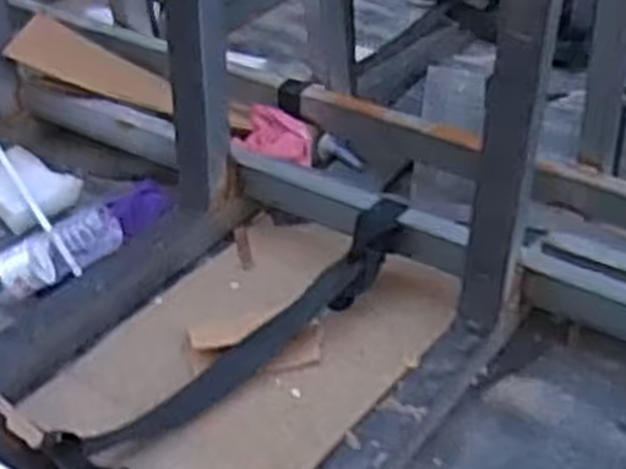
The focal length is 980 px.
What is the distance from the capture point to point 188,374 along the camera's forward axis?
45.00 inches

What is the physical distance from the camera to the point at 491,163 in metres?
1.00

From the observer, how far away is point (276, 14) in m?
1.88

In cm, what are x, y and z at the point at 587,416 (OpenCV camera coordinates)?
(30.4, 20.2, 107.2)

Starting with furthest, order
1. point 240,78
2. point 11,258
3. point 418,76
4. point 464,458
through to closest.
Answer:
point 418,76 > point 240,78 > point 11,258 > point 464,458

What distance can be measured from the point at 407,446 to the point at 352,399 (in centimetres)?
11.9

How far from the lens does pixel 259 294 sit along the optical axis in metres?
1.25

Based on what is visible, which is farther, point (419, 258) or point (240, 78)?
point (240, 78)

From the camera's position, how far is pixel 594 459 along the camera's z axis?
102.0 cm

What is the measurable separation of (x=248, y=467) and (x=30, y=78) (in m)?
0.74

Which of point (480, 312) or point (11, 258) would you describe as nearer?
point (480, 312)

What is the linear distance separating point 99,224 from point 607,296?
0.62 metres

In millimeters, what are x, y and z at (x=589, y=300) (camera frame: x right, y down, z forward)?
(325, 78, 1140)

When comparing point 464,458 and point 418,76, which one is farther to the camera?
point 418,76

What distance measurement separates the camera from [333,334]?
1.17 metres

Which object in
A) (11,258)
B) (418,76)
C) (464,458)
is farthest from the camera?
(418,76)

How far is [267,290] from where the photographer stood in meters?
1.25

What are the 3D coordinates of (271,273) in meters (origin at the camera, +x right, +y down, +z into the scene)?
(-0.054, 0.052, 1.279)

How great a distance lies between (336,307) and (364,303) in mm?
41

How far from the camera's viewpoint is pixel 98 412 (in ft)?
3.60

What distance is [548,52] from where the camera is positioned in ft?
3.07

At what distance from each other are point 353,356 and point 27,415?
1.220 feet

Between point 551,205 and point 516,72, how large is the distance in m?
0.38
